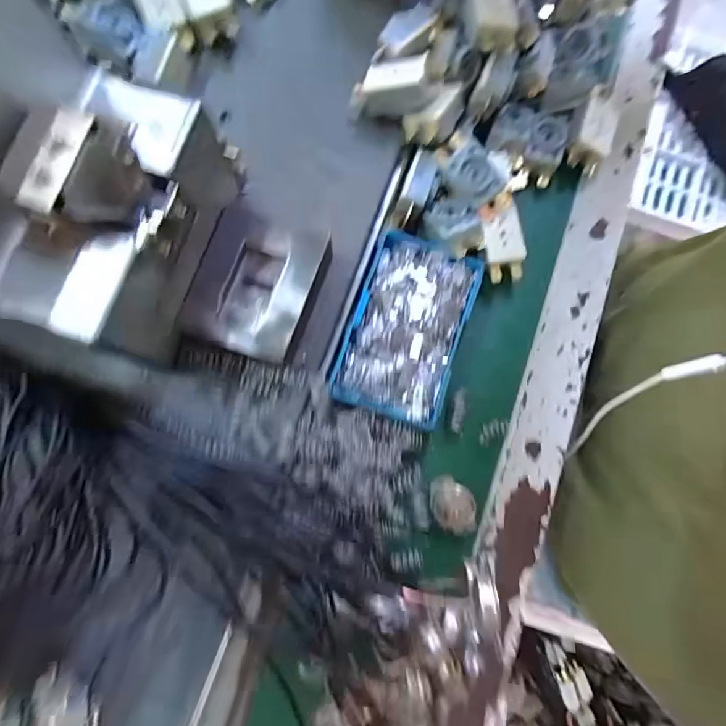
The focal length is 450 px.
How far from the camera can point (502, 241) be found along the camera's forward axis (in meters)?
0.302

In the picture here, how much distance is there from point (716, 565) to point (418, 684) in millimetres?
171

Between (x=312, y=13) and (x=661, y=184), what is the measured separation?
0.482 m

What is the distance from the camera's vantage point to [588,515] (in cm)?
31.7

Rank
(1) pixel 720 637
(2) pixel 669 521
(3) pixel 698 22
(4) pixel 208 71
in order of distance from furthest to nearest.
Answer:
(3) pixel 698 22 > (4) pixel 208 71 > (2) pixel 669 521 > (1) pixel 720 637

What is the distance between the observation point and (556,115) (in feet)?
1.090

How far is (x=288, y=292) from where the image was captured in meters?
0.256

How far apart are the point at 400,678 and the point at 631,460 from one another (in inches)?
8.12

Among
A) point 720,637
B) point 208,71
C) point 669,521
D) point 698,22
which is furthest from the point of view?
point 698,22

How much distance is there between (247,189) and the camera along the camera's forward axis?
0.294 m

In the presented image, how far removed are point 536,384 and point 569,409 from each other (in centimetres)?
2.6

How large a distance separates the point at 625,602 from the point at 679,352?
0.538ft

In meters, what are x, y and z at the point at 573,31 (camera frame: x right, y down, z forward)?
(0.153, -0.240, 0.326)

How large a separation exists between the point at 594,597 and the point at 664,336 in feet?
0.587

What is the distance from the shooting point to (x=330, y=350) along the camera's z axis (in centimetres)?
28.1

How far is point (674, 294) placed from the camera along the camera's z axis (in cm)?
29.9

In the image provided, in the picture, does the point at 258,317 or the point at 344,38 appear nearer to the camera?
the point at 258,317

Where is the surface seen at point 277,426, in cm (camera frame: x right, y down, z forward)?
(-5.0, 3.7, 26.3)

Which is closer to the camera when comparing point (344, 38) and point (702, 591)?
point (702, 591)

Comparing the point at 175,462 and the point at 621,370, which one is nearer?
the point at 175,462

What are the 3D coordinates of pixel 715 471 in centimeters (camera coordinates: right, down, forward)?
(19.7, 6.1, 25.1)

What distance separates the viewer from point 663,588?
257 mm

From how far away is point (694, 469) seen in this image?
0.862 ft
